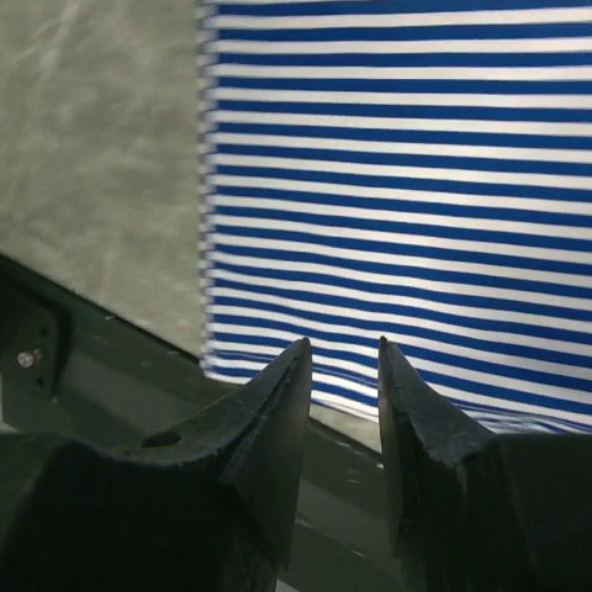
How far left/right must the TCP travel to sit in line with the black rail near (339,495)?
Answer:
Around 0.6 cm left.
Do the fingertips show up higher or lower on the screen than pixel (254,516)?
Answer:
The fingertips are higher in the frame.
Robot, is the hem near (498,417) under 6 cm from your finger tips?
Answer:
no
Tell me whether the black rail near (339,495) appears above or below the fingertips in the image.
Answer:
The black rail near (339,495) appears below the fingertips in the image.
